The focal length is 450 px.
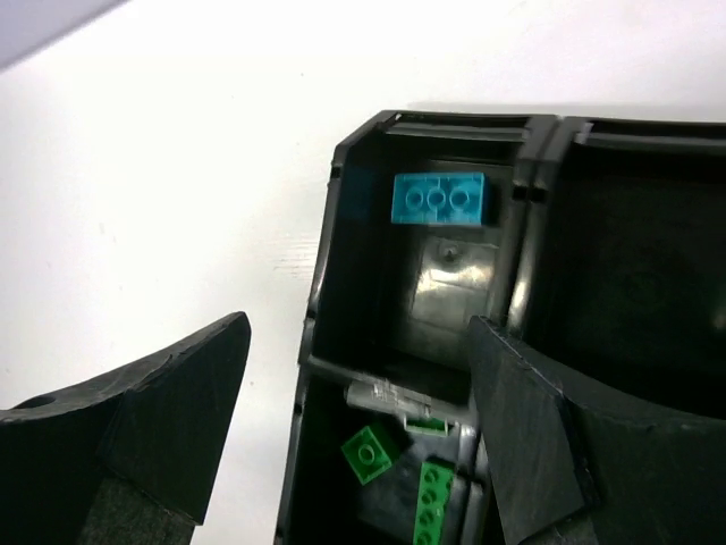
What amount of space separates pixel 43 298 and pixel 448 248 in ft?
1.824

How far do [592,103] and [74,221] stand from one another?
22.73 inches

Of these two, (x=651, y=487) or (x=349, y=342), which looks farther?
(x=349, y=342)

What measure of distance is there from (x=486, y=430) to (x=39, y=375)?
67.4cm

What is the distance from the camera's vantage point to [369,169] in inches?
11.63

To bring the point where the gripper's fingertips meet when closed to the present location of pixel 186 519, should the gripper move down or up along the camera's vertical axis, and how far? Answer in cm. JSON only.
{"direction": "down", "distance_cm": 4.0}

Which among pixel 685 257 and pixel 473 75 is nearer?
pixel 685 257

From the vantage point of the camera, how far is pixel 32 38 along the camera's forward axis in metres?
0.562

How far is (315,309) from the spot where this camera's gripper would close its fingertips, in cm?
13.1

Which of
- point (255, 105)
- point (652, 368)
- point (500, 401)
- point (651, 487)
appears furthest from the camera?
point (255, 105)

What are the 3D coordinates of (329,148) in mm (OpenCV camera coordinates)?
(-36, -102, 372)

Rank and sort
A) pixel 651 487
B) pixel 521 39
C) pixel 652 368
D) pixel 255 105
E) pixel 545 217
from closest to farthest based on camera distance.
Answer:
pixel 651 487
pixel 545 217
pixel 652 368
pixel 521 39
pixel 255 105

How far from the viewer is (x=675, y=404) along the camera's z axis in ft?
0.847

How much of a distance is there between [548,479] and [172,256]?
45.5 cm

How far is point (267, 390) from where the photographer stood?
406 millimetres

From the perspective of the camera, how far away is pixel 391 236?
33.9 cm

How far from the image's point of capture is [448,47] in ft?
1.063

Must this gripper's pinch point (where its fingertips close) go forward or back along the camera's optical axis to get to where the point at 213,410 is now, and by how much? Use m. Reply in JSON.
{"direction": "back", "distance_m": 0.030}

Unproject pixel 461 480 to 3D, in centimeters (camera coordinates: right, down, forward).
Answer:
(4.9, 11.5, 24.1)

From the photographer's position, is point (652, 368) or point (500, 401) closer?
point (500, 401)

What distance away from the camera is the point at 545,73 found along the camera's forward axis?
29.4cm

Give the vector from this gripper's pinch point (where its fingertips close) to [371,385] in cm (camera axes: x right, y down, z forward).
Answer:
(0.5, 4.8, 10.8)

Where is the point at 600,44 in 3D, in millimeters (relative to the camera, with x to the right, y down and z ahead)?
(145, -143, 279)

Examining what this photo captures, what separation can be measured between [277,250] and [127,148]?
24.5 centimetres

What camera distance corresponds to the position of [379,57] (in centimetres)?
35.0

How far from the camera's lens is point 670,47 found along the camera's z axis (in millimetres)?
262
